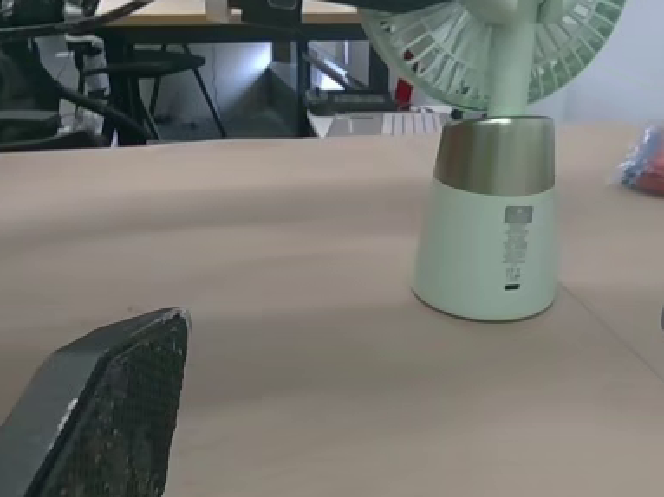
Distance (the fan located at (496, 18), the spot at (534, 68)) (cm)	4.2
Distance (the spot at (106, 357), the spot at (462, 265)) (cm)	28.6
Distance (the spot at (618, 291), the spot at (117, 355)) (cm)	34.3
Distance (the spot at (389, 413), the spot at (602, 23)) (cm)	22.0
sensor-to-spot at (117, 355) distance (cm)	7.7
the fan located at (496, 18) depth estimate (cm)	30.7
viewer distance to the spot at (462, 265) (cm)	34.6
viewer distance to the spot at (602, 23) (cm)	33.3
